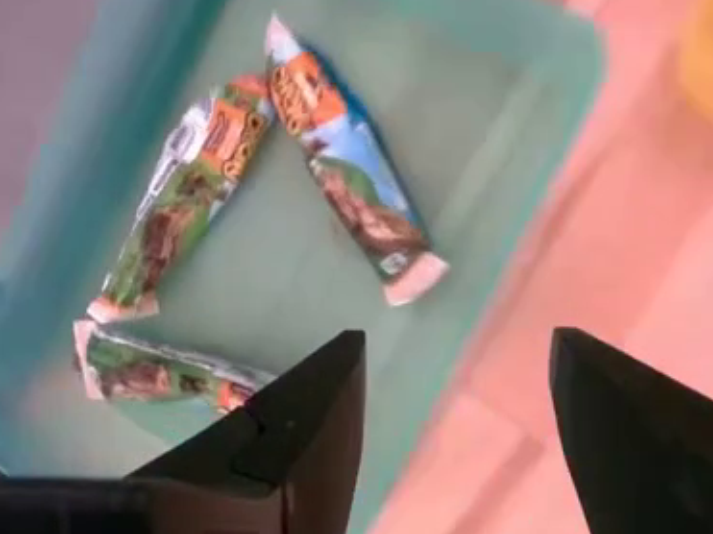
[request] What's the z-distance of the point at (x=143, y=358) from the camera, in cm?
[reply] 27.6 centimeters
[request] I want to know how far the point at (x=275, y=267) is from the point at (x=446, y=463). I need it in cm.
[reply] 10.8 centimeters
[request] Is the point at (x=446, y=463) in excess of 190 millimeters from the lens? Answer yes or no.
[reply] Yes
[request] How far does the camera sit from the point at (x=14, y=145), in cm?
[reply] 116.4 centimeters
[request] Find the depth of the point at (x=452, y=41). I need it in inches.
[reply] 9.7 inches
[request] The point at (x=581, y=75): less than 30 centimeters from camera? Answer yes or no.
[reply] Yes
